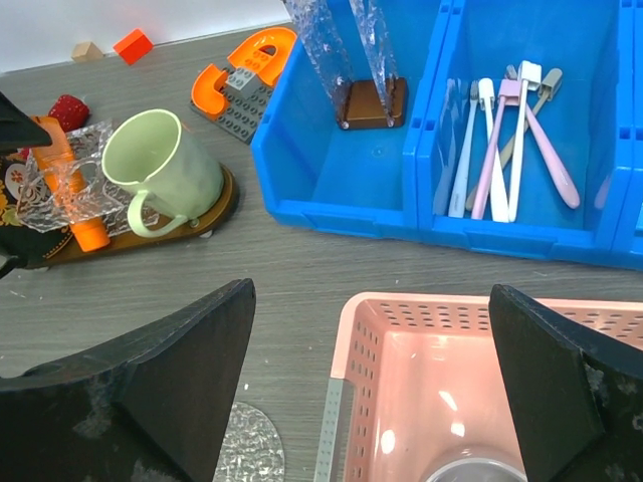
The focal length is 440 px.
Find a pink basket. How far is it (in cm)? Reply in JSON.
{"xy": [417, 402], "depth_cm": 36.5}
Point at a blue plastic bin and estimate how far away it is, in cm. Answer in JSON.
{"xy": [565, 34], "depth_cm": 42.1}
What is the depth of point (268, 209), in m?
0.421
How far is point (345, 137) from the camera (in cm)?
50.8
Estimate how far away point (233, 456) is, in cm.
38.4
